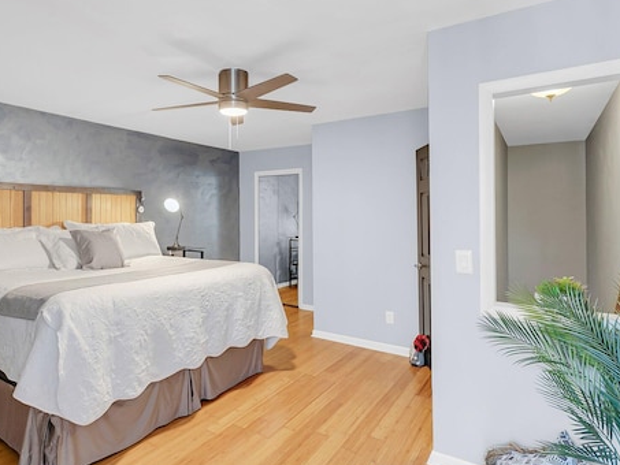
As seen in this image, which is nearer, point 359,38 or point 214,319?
point 359,38

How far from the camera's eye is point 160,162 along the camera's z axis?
4853mm

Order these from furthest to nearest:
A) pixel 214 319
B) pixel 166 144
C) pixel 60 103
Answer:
pixel 166 144
pixel 60 103
pixel 214 319

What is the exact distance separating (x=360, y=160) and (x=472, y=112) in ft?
6.97

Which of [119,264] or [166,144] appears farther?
[166,144]

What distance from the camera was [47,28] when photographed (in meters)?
2.02

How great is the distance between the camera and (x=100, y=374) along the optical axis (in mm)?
1975

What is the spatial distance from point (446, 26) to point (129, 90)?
238cm

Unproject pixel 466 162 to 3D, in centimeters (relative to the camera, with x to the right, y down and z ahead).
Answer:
(79, -37, 214)

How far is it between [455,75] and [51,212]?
3680mm

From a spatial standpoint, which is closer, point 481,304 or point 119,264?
point 481,304

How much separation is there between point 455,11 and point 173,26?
1480mm

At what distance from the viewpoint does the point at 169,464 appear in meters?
2.11

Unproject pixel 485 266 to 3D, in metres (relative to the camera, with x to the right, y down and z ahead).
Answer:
(0.87, 0.17, 2.12)

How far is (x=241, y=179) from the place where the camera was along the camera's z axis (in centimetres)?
617

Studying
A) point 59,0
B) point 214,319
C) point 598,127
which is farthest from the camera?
point 598,127

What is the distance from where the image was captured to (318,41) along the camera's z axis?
2396 mm

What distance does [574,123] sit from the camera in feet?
14.0

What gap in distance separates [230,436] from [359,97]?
286 centimetres

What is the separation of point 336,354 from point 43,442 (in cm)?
263

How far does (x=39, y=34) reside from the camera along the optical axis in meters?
2.09

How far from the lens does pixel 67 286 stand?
218 cm

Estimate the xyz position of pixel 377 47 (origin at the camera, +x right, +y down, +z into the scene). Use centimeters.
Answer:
(41, -116, 252)
